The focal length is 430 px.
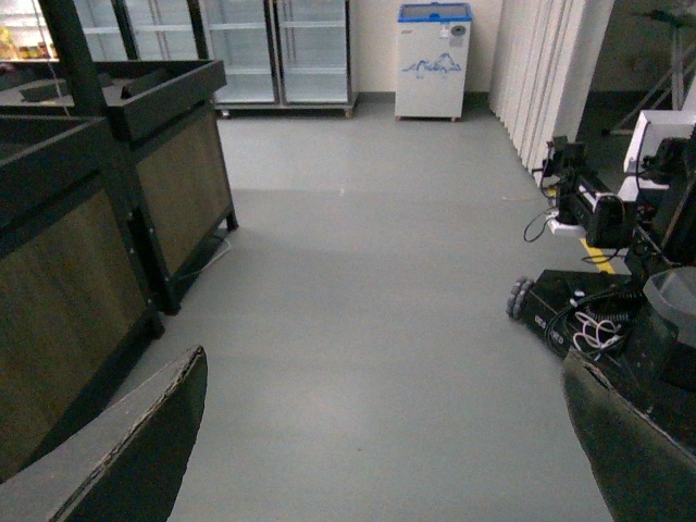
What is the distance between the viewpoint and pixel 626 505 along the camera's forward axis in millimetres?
80

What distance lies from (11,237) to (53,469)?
3.347ft

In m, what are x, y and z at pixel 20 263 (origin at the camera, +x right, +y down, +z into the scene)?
(-0.670, -0.005, 0.874)

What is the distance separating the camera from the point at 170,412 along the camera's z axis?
0.267 feet

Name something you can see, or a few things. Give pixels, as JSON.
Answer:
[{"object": "white chest freezer", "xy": [434, 60]}]

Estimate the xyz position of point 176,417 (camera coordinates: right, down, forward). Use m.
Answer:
(-0.033, 0.029, 0.084)

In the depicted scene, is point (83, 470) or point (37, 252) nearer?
point (83, 470)

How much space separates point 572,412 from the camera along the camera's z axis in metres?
0.095

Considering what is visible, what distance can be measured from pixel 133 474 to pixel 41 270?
105.7 cm

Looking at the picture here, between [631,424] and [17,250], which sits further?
[17,250]

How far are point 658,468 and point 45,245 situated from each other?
111.6 cm

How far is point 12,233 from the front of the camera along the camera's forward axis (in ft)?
2.826

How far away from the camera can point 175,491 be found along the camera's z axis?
0.284ft

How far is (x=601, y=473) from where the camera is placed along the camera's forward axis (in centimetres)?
8.6

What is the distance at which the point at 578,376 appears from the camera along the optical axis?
93mm

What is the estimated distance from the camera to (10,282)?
2.804ft

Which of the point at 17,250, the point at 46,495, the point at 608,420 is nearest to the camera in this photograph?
the point at 46,495
